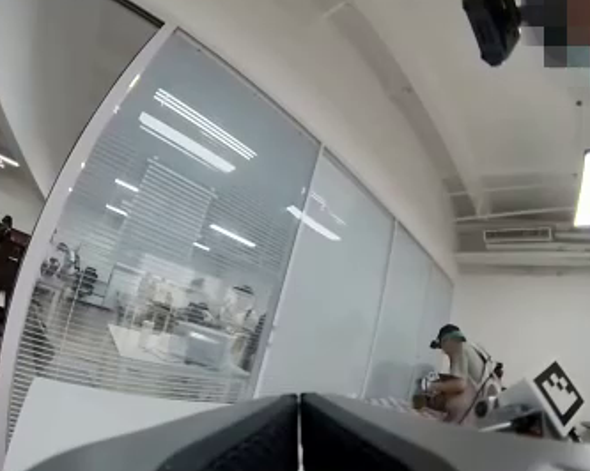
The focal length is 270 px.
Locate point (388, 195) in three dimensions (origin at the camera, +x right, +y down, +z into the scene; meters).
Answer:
(0.798, -0.349, 2.223)

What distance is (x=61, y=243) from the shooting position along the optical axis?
756 millimetres

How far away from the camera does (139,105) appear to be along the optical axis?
96.8cm

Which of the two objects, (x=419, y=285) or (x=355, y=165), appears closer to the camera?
(x=355, y=165)

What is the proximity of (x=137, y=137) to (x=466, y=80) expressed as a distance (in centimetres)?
246.3

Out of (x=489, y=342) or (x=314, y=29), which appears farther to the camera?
(x=489, y=342)

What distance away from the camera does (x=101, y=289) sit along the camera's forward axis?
840 mm

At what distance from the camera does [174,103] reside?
107.4cm

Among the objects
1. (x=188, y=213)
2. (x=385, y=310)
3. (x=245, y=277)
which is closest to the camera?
(x=188, y=213)

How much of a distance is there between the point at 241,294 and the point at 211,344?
272 millimetres

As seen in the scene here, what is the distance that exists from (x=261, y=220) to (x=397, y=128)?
187.4cm

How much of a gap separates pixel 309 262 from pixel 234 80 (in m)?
1.07

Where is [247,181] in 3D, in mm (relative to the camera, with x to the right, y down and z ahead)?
(-234, -269, 1302)

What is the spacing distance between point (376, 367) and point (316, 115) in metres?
1.94

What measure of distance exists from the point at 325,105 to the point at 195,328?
1.57 metres

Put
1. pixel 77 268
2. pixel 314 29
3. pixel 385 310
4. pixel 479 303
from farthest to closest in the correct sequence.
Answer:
1. pixel 479 303
2. pixel 385 310
3. pixel 314 29
4. pixel 77 268

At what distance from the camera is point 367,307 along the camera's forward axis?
1.93 metres

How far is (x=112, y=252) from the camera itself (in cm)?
88.2

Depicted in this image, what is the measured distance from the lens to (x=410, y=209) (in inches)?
98.79

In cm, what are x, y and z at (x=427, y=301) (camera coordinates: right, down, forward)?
(151.6, 73.1, 279.1)

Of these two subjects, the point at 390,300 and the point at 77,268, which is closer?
the point at 77,268

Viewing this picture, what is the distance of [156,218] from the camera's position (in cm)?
100.7

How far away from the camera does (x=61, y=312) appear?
0.73 m
